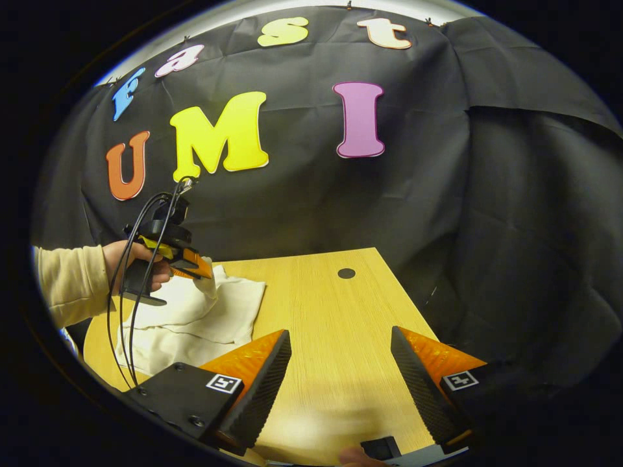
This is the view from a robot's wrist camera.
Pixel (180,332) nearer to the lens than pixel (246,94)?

Yep.

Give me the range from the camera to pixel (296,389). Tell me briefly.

Depth: 0.286 meters.

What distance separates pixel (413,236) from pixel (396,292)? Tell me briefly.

Roughly 0.368 meters in a straight line.

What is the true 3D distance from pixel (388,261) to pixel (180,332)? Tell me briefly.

Straight line: 0.833 meters.

